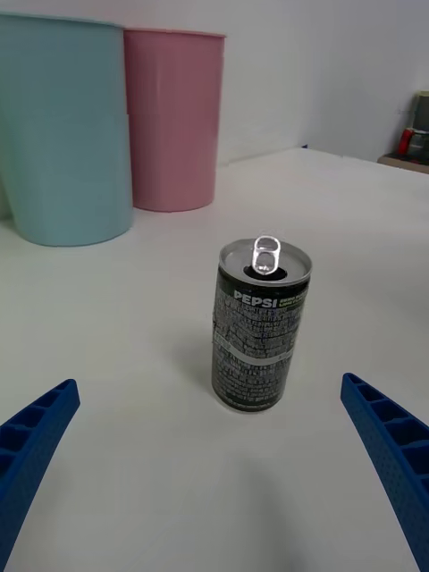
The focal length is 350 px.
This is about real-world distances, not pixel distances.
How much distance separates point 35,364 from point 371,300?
1.008 ft

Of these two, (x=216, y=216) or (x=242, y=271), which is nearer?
(x=242, y=271)

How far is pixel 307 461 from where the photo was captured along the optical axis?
20.2cm

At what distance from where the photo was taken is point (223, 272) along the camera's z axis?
0.19 metres

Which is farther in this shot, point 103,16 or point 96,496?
point 103,16

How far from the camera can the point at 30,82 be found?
0.33 m

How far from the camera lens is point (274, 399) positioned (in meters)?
0.23

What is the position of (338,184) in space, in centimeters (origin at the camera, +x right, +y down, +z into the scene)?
(24.7, -20.4, 68.9)

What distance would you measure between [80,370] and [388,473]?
0.22m

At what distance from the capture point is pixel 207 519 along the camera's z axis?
175 millimetres

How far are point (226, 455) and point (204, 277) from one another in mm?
207

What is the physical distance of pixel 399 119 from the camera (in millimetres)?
1406

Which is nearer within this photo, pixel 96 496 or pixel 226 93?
pixel 96 496

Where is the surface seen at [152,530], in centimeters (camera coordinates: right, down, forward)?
(-3.0, 11.9, 17.1)

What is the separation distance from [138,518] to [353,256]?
363 millimetres

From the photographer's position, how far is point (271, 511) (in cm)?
17.8

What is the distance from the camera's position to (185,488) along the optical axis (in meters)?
0.19

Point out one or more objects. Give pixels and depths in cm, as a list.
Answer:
- can (258, 334): 19.3 cm
